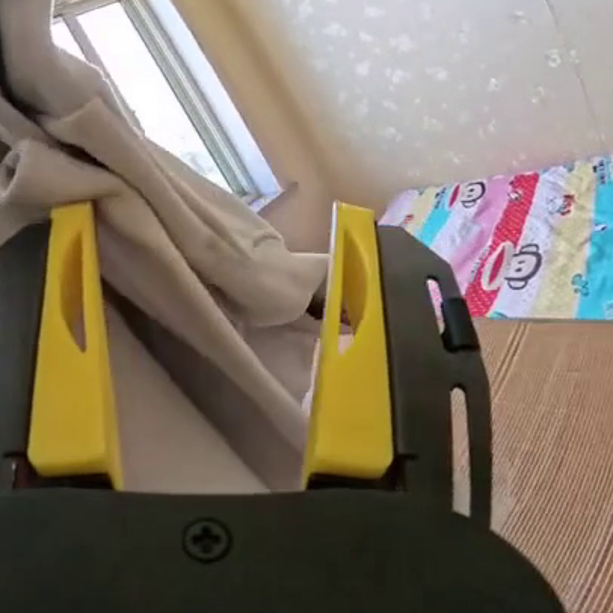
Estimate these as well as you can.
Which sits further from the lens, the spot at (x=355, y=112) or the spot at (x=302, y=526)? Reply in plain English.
I'd go with the spot at (x=355, y=112).
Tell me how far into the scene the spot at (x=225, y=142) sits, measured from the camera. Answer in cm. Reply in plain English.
Roughly 210 cm.
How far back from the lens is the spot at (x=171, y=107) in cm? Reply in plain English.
It's roughly 197 cm from the lens.
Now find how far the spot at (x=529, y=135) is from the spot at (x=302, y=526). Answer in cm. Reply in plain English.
I get 185 cm.
